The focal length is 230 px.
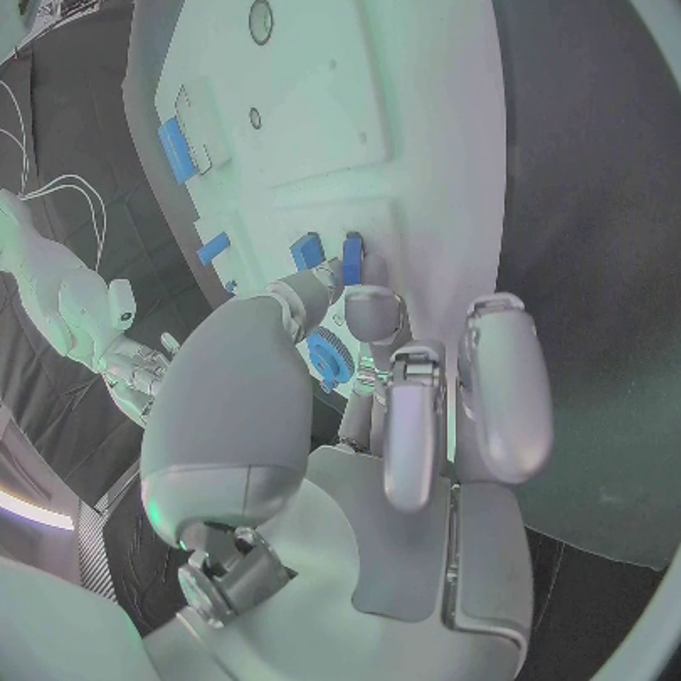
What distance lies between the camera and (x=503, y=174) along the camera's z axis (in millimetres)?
66

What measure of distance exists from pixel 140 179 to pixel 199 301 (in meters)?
0.60

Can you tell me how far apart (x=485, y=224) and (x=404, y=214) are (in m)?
0.04

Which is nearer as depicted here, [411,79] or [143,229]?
[411,79]

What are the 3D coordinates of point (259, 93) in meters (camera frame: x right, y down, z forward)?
(-0.048, -0.118, 0.100)

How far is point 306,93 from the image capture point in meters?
0.09

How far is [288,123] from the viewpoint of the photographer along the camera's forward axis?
10.3 centimetres

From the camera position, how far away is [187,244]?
18.25 inches

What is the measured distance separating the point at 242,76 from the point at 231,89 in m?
0.02

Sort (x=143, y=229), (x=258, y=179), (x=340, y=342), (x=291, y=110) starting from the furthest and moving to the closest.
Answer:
(x=143, y=229), (x=340, y=342), (x=258, y=179), (x=291, y=110)

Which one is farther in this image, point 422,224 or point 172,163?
point 172,163

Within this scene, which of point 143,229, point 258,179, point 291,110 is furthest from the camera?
point 143,229

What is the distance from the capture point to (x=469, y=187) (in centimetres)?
7.8

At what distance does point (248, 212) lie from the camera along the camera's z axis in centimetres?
19.5

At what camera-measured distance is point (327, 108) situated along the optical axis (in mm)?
85

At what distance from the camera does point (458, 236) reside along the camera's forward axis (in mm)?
93

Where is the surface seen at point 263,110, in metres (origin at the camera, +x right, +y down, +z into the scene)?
(-0.047, -0.112, 0.106)

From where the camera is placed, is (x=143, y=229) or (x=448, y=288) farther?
(x=143, y=229)

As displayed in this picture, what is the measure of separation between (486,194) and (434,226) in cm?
2.8

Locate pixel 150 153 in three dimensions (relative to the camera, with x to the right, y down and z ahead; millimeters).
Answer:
(-405, -313, 316)

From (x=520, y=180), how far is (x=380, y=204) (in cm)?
6.5

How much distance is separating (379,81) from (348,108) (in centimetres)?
1.7

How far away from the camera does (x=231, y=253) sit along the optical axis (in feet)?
0.82
